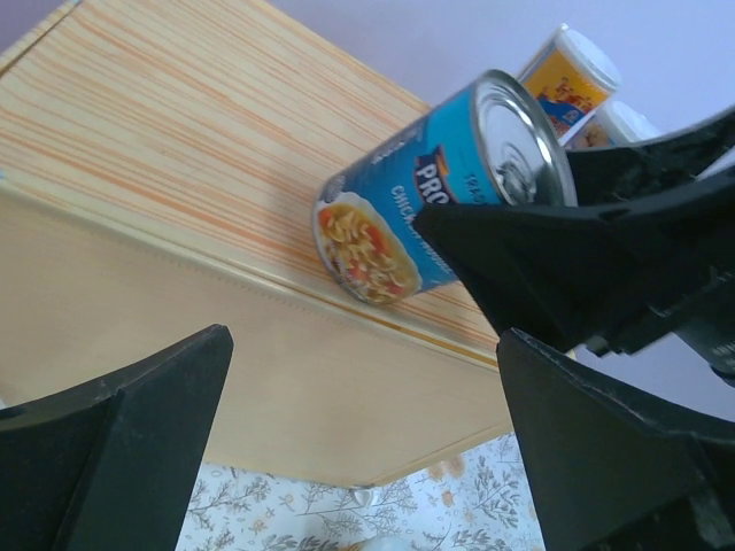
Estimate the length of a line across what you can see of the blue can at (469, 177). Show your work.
Actual size ≈ 13.0 cm
Opposite edges: (328, 268), (549, 126)
Size in pixels = √((549 - 328)² + (268 - 126)²) = 263 px
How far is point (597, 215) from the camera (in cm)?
13.9
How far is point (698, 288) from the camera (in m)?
0.130
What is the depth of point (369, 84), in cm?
43.0
